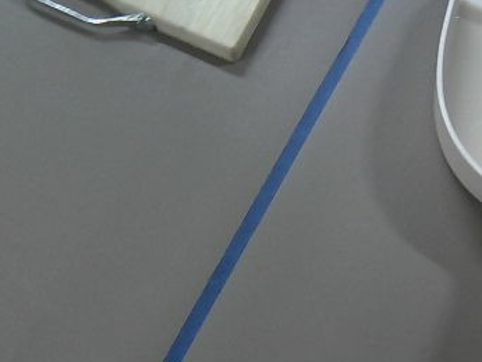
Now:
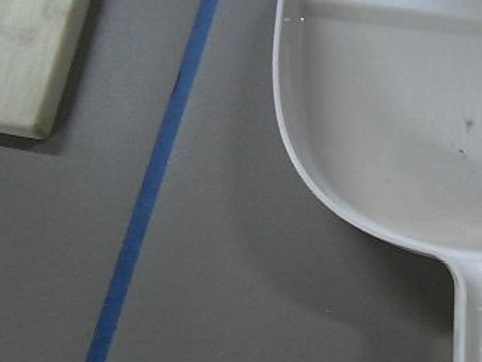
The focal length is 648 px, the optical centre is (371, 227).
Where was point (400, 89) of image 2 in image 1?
out of view
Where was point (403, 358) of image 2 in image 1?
[481, 303]
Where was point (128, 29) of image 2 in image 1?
out of view
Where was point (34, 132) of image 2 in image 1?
[229, 54]
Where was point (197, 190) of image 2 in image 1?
[345, 131]
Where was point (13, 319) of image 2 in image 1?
[178, 196]
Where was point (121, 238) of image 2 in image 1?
[278, 154]
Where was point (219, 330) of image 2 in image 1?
[340, 245]
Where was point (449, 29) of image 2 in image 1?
out of view
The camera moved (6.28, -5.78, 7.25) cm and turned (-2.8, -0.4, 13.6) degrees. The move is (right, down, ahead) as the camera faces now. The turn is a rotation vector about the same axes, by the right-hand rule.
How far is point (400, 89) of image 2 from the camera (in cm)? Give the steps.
Same point in image 1: out of view, so can't triangulate
Estimated depth: about 36.4 cm
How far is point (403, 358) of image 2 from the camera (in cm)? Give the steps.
Same point in image 1: (481, 303)
Lens distortion: small
With the camera's turn undone = (481, 303) rotated by (2.8, 0.4, -13.6) degrees = (496, 243)
Parallax in y = 243 - 358 = -115 px
Pixels from centre = 243 - 227 = 16 px
Depth = (focal length * move down - pixels from centre * move ahead) / parallax = (648 * (-5.78) - 16 * 7.25) / (-115) = (-3745.44 - 116) / (-115) = -3861.44 / (-115) = 33.6 cm
